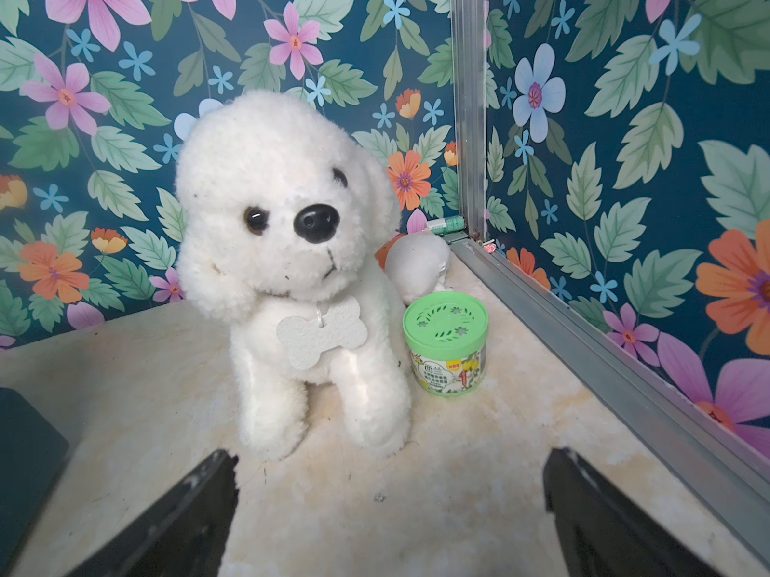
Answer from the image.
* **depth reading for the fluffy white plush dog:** 16 centimeters
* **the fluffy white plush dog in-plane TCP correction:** 4 centimeters left, 3 centimeters up
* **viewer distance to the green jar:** 24 centimeters
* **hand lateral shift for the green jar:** 5 centimeters right
